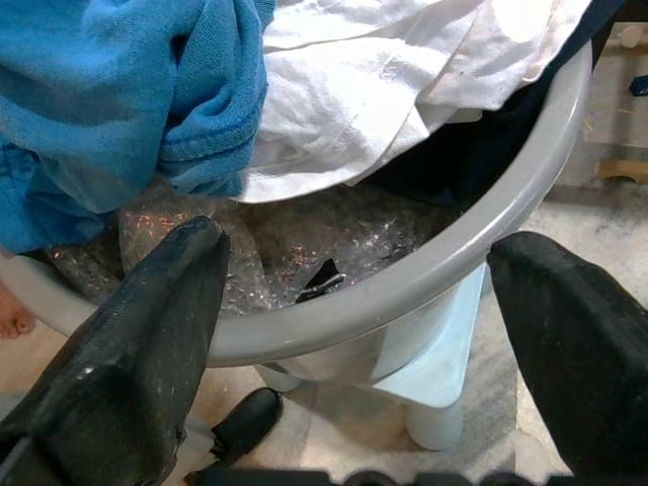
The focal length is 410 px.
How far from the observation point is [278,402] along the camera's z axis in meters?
0.656

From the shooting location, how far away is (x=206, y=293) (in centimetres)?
8.6

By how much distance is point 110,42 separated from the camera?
3.83 inches

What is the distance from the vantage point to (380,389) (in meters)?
0.401

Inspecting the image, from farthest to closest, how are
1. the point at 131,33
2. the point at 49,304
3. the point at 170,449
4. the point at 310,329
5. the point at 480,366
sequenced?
the point at 480,366, the point at 49,304, the point at 310,329, the point at 131,33, the point at 170,449

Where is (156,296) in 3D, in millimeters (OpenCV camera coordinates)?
(-28, 9, 66)

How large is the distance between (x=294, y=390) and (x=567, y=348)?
653 mm

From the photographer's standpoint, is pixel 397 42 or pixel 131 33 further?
pixel 397 42

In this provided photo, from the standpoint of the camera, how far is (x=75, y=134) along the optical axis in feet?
0.354

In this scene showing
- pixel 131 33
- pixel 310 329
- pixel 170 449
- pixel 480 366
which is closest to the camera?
pixel 170 449

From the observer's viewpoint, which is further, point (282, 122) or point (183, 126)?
point (282, 122)

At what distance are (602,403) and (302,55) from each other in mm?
127

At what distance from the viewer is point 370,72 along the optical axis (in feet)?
0.456

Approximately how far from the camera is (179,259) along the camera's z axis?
77 millimetres

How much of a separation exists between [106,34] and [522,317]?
11.7 centimetres

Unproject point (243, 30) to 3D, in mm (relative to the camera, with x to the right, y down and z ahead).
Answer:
(-24, -62, 120)

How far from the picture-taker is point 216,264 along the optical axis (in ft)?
0.305

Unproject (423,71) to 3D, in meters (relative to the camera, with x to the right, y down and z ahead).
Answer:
(0.035, -0.060, 0.143)

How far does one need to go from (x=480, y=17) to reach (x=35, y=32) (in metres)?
0.132

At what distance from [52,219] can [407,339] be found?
28.1 cm

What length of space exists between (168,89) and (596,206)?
0.813 m

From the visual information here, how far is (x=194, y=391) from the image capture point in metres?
0.081

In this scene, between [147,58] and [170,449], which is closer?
[170,449]
